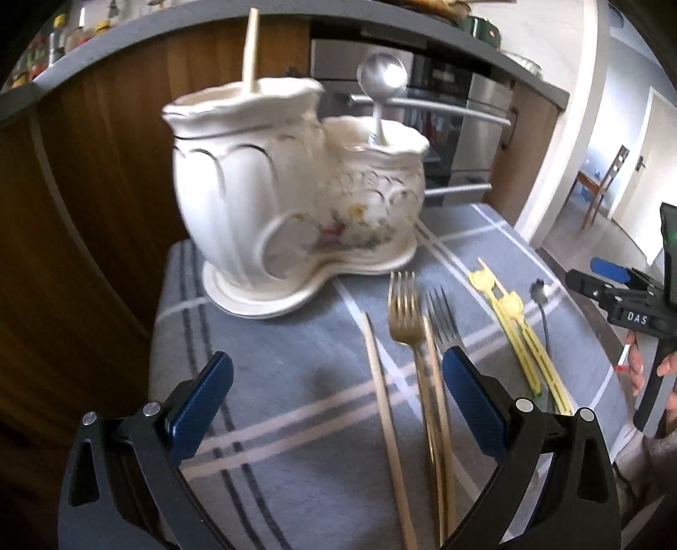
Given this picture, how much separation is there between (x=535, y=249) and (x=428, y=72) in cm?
117.6

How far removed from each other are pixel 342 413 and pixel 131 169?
446 millimetres

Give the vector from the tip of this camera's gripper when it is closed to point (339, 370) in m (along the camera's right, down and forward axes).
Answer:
(0.001, 0.027, 0.039)

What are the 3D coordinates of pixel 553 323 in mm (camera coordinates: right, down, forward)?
(224, 45, 201)

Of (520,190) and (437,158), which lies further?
(520,190)

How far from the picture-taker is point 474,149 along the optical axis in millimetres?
586

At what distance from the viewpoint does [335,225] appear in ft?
0.518

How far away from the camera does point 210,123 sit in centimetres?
8.5

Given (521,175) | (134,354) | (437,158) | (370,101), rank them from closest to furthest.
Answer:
1. (370,101)
2. (134,354)
3. (437,158)
4. (521,175)

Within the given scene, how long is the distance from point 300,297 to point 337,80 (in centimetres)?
38.6

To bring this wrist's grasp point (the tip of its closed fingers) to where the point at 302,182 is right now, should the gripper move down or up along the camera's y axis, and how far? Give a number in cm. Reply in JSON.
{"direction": "up", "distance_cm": 8.2}

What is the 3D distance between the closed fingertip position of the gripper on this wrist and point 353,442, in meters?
0.065

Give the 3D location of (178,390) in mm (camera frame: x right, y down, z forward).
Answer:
(-56, 39, 73)

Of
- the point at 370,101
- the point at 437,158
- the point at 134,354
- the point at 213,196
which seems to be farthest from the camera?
the point at 437,158

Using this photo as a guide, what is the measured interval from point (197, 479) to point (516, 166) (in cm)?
109.4

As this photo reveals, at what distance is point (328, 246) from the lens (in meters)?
0.175

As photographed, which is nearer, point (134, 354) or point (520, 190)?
point (134, 354)

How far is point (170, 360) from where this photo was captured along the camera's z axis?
15.9cm

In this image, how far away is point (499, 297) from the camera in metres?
0.222

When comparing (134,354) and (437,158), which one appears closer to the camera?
(134,354)

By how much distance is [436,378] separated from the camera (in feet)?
0.547

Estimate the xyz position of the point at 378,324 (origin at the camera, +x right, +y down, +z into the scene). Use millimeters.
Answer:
(31, 35, 197)

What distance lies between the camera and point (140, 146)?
0.275 meters

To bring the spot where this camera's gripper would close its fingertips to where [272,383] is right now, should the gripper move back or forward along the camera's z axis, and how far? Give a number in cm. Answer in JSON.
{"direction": "forward", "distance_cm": 2.9}

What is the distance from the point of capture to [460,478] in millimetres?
117

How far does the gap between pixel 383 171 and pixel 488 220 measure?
0.805ft

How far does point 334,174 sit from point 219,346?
142mm
